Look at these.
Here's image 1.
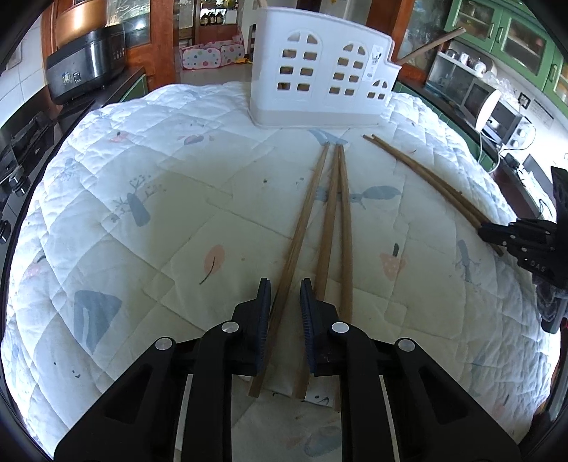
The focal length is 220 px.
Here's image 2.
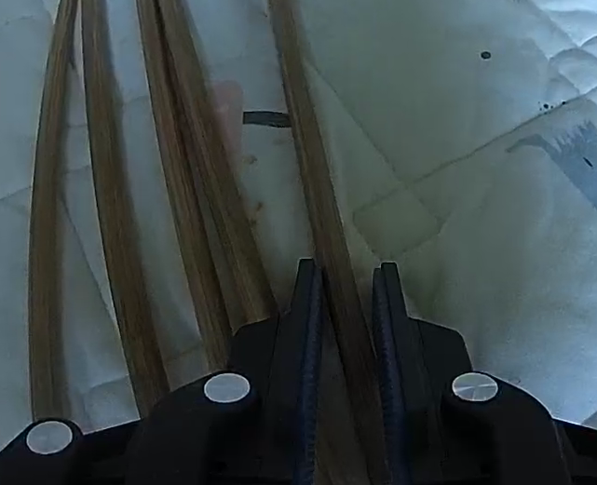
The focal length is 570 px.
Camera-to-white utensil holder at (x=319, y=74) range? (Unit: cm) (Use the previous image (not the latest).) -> 19.3 centimetres, roughly.
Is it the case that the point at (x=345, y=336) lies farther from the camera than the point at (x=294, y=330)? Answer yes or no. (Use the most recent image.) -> Yes
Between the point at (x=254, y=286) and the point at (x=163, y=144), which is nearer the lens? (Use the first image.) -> Closer: the point at (x=254, y=286)
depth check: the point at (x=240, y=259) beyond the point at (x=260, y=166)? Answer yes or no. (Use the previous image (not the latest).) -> No
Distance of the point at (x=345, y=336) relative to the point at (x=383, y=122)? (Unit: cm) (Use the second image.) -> Approximately 6.1 centimetres.
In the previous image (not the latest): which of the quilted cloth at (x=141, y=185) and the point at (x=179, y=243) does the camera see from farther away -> The quilted cloth at (x=141, y=185), I'd say.
